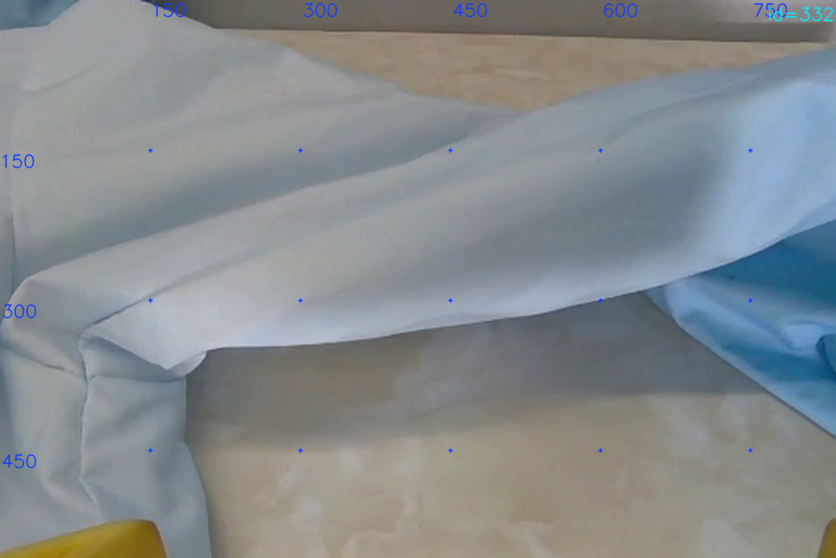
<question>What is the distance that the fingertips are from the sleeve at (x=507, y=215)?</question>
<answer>That's about 8.7 cm.</answer>
